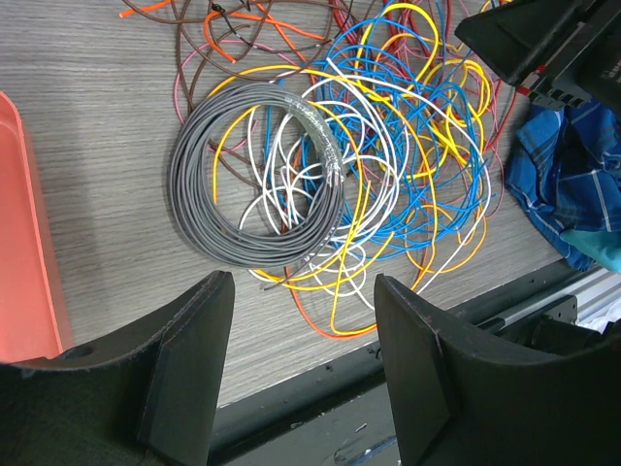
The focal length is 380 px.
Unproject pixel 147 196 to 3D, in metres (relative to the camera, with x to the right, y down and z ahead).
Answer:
(-0.098, -0.023, 0.227)

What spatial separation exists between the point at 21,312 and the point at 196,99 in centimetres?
15.4

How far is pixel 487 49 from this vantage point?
0.920ft

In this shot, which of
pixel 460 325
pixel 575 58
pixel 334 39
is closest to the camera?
pixel 460 325

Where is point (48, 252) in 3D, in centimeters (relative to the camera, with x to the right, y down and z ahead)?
(-12.2, 0.8, 17.5)

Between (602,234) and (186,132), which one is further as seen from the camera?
(602,234)

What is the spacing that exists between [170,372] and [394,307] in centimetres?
6.5

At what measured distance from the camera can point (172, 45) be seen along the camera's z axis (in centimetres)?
22.7

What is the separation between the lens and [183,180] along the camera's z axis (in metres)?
0.224

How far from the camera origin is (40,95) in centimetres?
19.5

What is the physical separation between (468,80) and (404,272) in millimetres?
200

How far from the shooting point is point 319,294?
30.0 centimetres

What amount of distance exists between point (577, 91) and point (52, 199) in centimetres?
33.5

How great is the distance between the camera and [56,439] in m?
0.050

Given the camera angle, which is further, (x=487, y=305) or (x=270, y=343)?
(x=487, y=305)

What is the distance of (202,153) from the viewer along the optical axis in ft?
0.758

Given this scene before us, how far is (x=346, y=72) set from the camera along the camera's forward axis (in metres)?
0.290

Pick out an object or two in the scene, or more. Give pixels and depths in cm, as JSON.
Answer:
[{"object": "grey coil", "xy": [199, 208], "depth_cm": 23.5}]
